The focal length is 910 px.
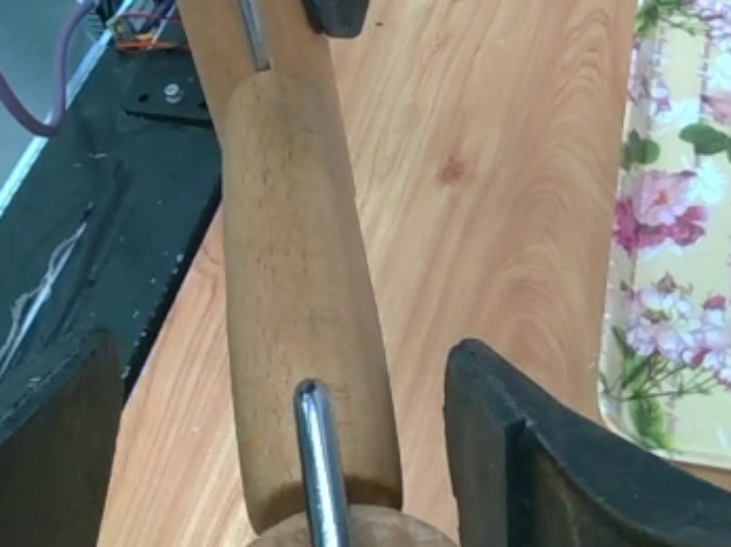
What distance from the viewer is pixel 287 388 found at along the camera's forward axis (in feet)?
0.387

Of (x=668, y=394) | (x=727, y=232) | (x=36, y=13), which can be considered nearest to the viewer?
(x=668, y=394)

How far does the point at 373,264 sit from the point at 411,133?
83 millimetres

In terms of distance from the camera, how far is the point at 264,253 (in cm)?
13.5

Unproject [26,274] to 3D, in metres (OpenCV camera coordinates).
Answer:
(-0.179, 0.000, 0.466)

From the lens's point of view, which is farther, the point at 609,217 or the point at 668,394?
the point at 609,217

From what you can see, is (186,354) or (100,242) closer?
(186,354)

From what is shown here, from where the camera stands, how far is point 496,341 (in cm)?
40.2

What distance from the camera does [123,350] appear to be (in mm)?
433

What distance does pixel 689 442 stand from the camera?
1.183 feet

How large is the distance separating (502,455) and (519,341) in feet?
0.994

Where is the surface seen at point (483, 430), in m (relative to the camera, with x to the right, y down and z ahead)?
(0.014, 0.019, 0.113)

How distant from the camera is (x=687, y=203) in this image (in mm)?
420

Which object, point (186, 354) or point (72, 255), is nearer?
point (186, 354)

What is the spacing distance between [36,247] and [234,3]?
337mm

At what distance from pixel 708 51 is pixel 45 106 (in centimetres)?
37.8

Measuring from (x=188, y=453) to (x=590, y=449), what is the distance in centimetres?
32.4

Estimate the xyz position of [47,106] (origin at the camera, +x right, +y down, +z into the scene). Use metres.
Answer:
(-0.194, -0.102, 0.538)

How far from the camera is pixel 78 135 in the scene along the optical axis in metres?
0.517

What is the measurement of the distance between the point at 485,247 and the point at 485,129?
0.074m

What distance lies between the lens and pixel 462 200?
0.447 metres

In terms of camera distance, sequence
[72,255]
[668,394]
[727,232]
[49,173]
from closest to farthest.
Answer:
1. [668,394]
2. [727,232]
3. [72,255]
4. [49,173]

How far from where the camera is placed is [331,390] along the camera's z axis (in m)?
0.118
